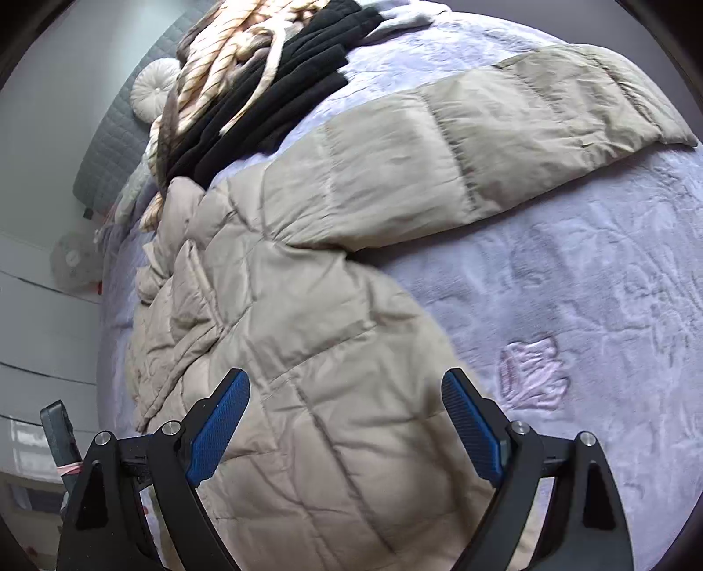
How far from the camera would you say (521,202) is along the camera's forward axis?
0.156 meters

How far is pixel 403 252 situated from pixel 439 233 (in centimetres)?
3.0

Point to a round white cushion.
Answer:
(151, 86)

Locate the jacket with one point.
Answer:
[281,316]

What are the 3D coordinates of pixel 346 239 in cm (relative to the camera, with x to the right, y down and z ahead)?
(-0.1, -4.1, 19.4)

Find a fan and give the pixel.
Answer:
[73, 268]

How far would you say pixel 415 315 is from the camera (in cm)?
16.1

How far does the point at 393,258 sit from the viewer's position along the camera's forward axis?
0.648 ft

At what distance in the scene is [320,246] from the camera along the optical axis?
20.5cm

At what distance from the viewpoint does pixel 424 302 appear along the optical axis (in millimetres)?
177

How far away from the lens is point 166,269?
318 mm

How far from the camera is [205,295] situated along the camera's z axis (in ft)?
0.810

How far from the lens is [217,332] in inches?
9.07

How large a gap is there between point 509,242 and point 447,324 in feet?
0.235

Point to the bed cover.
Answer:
(592, 307)

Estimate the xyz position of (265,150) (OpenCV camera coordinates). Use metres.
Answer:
(-0.117, -0.204, 0.328)
